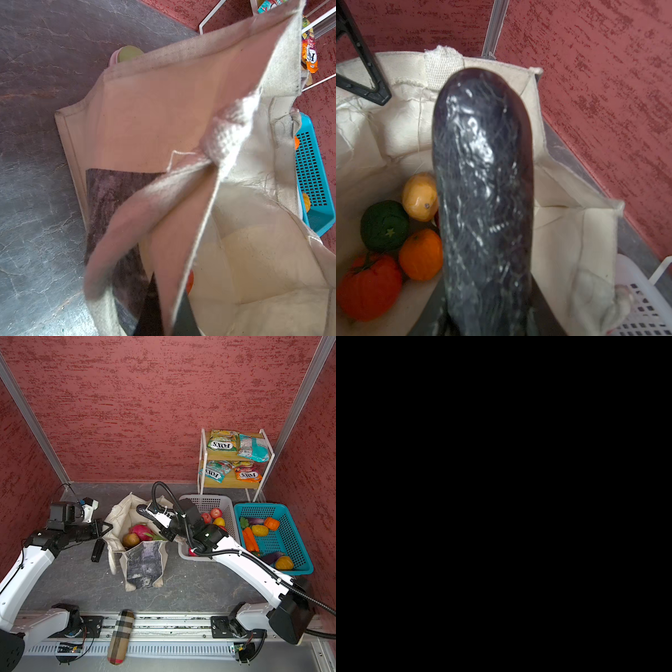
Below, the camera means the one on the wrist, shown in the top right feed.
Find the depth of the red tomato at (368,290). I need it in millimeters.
Approximately 220 millimeters

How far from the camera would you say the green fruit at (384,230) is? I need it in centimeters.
Approximately 25.0 centimeters

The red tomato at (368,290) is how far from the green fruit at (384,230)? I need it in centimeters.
Approximately 6.4 centimeters

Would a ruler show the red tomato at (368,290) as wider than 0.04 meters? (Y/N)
Y

